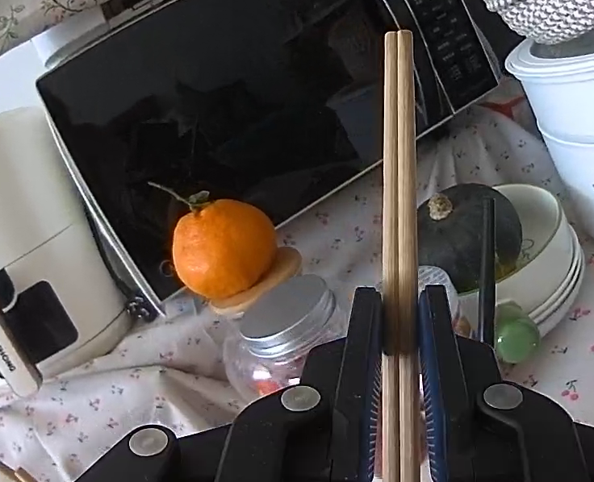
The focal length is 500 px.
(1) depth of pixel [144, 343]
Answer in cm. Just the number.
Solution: 49.9
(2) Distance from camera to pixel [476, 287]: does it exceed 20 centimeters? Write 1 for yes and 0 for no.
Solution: 1
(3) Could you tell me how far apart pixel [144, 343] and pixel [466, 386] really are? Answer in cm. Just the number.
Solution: 46.6
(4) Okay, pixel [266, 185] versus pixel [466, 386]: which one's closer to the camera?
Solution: pixel [466, 386]
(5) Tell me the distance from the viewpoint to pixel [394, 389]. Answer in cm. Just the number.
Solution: 12.5
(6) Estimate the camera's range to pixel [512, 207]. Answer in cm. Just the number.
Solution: 35.7
